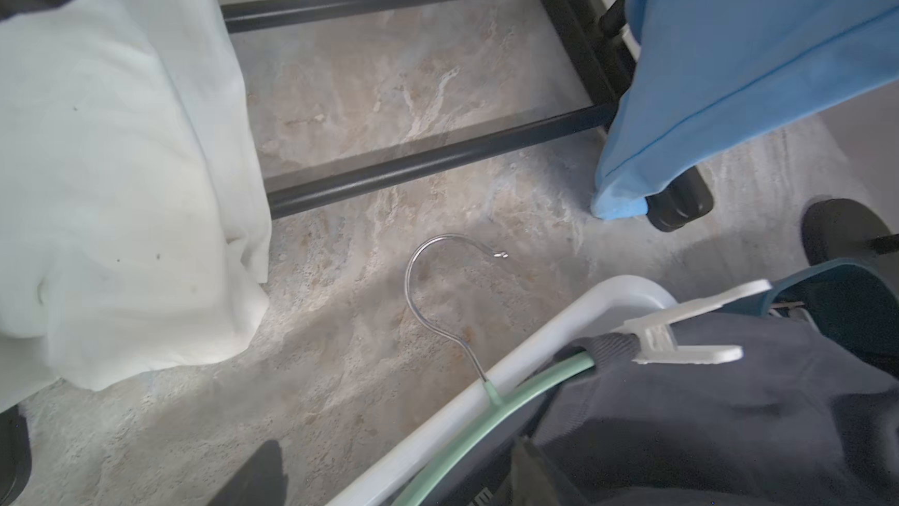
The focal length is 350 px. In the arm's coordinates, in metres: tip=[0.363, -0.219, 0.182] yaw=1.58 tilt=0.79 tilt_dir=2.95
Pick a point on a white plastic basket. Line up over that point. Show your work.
White plastic basket: at (617, 292)
Spot straight below the gripper: (354, 400)
Offset right in the image ≈ 0.138 m
Offset up in the image ≈ 0.057 m
Image right, in the arm's axes = (cos(yaw), sin(yaw)) = (cos(1.58), sin(1.58)) = (-0.009, 1.000)
Image up, in the arm's axes = (-sin(yaw), cos(yaw)) = (-1.000, -0.009)
Move = offset right × image right + offset up × image up = 0.138 × (-0.009, 1.000) + 0.057 × (-1.000, -0.009) = (-0.058, 0.137) m
New position = tip + move = (0.363, -0.219) + (-0.058, 0.137) = (0.305, -0.082) m
Distance to move = √((-0.058)² + 0.137²) = 0.149 m
Already lined up (within 0.02 m)? 0.149 ≥ 0.02, so no
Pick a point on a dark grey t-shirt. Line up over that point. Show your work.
Dark grey t-shirt: at (723, 437)
Spot straight below the gripper: (354, 400)
Offset right in the image ≈ 0.182 m
Offset up in the image ≈ -0.013 m
Image right, in the arm's axes = (cos(yaw), sin(yaw)) = (cos(1.58), sin(1.58)) = (-0.009, 1.000)
Image up, in the arm's axes = (-sin(yaw), cos(yaw)) = (-1.000, -0.009)
Move = offset right × image right + offset up × image up = 0.182 × (-0.009, 1.000) + (-0.013) × (-1.000, -0.009) = (0.011, 0.182) m
New position = tip + move = (0.363, -0.219) + (0.011, 0.182) = (0.374, -0.037) m
Distance to move = √(0.011² + 0.182²) = 0.182 m
Already lined up (within 0.02 m)? 0.182 ≥ 0.02, so no
